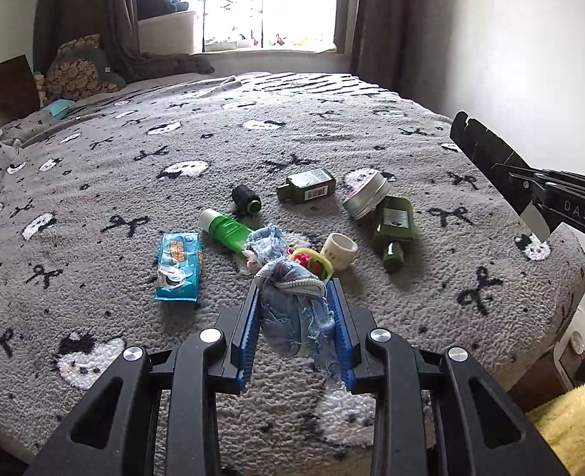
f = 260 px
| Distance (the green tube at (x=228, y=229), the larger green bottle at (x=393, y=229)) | 189 mm |
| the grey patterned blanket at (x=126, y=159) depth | 457 mm |
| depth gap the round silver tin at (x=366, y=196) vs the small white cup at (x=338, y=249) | 42 mm |
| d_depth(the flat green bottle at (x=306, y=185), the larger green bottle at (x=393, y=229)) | 67 mm |
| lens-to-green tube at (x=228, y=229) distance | 293 mm |
